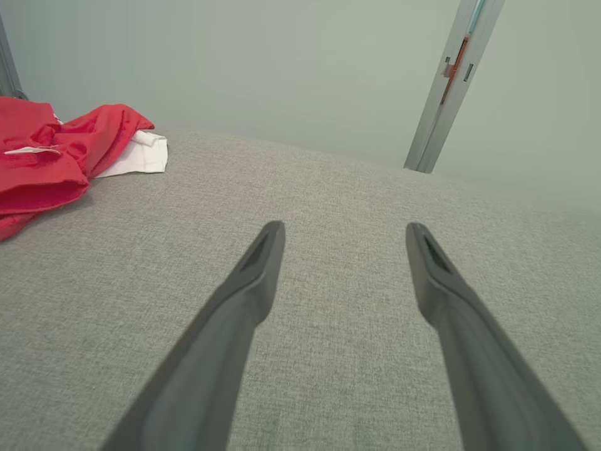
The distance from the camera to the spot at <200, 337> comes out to 2.7 inches.
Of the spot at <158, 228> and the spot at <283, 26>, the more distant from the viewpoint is the spot at <283, 26>.
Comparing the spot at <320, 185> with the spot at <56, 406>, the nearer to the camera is the spot at <56, 406>.
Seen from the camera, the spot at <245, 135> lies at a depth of 30.1 inches.
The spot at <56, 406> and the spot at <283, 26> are 26.5 inches apart.
